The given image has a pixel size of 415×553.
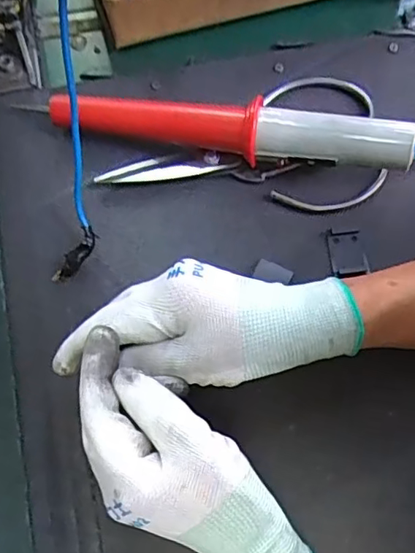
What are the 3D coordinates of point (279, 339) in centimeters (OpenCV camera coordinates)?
(4.0, 3.6, 29.9)

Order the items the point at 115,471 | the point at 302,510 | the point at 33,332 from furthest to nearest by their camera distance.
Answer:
the point at 33,332
the point at 302,510
the point at 115,471

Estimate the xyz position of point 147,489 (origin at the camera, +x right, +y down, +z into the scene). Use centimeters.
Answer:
(-3.1, 10.7, 26.2)

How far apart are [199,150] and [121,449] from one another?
230 mm

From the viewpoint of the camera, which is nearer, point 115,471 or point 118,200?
point 115,471

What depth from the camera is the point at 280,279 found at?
38.6 centimetres

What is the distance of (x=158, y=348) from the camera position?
12.27 inches

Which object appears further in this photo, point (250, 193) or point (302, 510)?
point (250, 193)

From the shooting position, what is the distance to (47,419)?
0.355 metres

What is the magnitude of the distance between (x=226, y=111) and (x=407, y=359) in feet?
0.684

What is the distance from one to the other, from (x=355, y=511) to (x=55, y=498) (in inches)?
7.64

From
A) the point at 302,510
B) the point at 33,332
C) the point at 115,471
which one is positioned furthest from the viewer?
the point at 33,332

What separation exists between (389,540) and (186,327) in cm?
19.0

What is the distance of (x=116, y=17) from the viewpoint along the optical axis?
0.436 metres

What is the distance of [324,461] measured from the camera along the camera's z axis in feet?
1.117

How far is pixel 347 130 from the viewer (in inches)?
14.86

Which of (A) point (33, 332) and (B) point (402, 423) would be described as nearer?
(B) point (402, 423)

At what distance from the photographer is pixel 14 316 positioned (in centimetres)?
38.6

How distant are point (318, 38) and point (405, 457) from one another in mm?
320

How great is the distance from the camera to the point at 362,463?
13.33 inches

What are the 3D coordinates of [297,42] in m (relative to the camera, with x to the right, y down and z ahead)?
(0.070, -0.174, 0.454)

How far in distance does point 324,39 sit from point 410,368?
263 millimetres

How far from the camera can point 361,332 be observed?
0.306m
